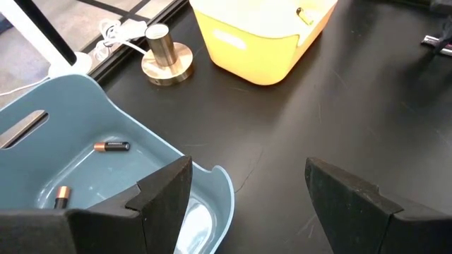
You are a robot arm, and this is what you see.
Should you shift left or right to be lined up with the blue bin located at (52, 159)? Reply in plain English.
To bring the tool in line with the blue bin located at (52, 159), nudge it left.
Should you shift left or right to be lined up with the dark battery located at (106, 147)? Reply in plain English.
To bring the tool in line with the dark battery located at (106, 147), nudge it left.
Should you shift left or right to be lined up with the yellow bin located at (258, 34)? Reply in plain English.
To bring the tool in line with the yellow bin located at (258, 34), nudge it right.
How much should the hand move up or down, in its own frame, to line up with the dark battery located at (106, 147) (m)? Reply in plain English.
The TCP, moving up or down in gripper coordinates to center on the dark battery located at (106, 147), needs to go 0.094 metres down.
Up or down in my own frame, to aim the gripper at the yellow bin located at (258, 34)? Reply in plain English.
In the gripper's own frame, the vertical direction toward the yellow bin located at (258, 34) is up.
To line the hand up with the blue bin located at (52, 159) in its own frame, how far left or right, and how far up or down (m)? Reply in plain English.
To center the blue bin located at (52, 159) on the tool axis, the gripper moves 0.269 metres left and 0.100 metres down.
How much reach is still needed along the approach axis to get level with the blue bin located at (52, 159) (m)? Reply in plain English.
The forward offset of the blue bin located at (52, 159) from the gripper's fingertips along the tool axis is 0.200 metres.
